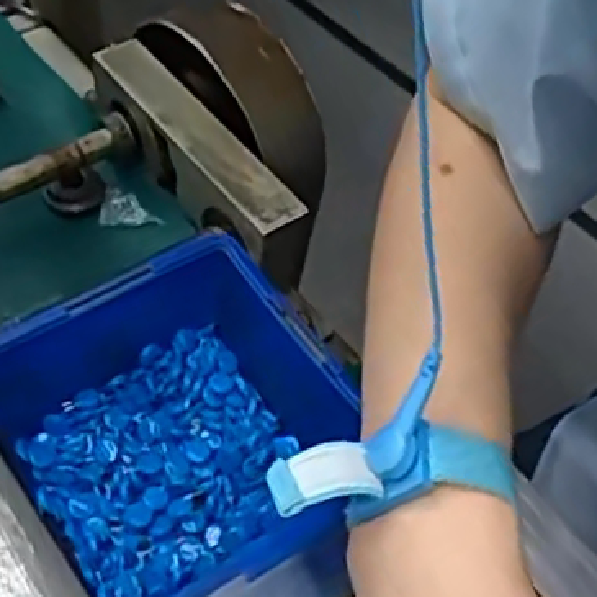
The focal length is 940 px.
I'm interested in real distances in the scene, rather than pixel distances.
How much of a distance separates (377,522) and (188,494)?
4.08 inches

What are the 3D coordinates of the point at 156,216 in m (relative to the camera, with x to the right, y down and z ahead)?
(-0.070, -0.040, 0.453)

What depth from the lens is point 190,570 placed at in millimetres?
351

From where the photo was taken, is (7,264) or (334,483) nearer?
(334,483)

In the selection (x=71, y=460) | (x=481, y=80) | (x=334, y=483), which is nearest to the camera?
(x=334, y=483)

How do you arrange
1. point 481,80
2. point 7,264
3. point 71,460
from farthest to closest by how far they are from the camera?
1. point 7,264
2. point 71,460
3. point 481,80

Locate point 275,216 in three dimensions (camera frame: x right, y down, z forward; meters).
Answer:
(-0.010, -0.035, 0.403)

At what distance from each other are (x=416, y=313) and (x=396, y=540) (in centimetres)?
8.9

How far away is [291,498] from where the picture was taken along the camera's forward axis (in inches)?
10.82

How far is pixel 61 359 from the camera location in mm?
362

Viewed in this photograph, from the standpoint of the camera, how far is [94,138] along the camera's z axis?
1.456ft

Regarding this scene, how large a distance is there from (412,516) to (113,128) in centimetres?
25.0

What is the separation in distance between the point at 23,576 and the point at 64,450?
137mm

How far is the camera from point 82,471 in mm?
369

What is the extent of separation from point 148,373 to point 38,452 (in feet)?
0.177

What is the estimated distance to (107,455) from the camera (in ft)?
1.227

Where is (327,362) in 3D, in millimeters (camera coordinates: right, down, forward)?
(11, 24, 355)

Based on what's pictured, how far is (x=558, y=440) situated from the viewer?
496mm

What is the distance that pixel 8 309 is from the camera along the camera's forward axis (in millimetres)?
420

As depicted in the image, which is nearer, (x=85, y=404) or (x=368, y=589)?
(x=368, y=589)

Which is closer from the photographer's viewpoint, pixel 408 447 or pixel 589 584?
pixel 408 447

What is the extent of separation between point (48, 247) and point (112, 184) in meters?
0.046

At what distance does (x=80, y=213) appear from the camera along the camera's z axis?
45.7 cm
